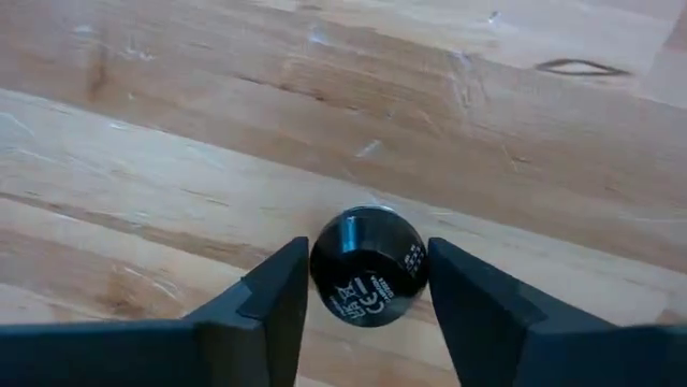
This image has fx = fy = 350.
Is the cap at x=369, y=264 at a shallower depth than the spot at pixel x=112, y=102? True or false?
True
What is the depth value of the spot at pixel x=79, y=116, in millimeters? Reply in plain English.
The spot at pixel x=79, y=116 lies at roughly 119 millimeters from the camera.
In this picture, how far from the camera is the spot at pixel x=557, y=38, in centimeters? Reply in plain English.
In camera coordinates, the spot at pixel x=557, y=38 has a depth of 9.1 centimeters.
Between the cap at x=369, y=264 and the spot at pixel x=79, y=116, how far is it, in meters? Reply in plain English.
The distance from the spot at pixel x=79, y=116 to the cap at x=369, y=264 is 0.111 meters.
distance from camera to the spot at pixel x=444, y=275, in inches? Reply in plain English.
From the lens, the spot at pixel x=444, y=275 is about 3.6 inches away.
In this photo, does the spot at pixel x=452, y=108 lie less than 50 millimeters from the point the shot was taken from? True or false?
False
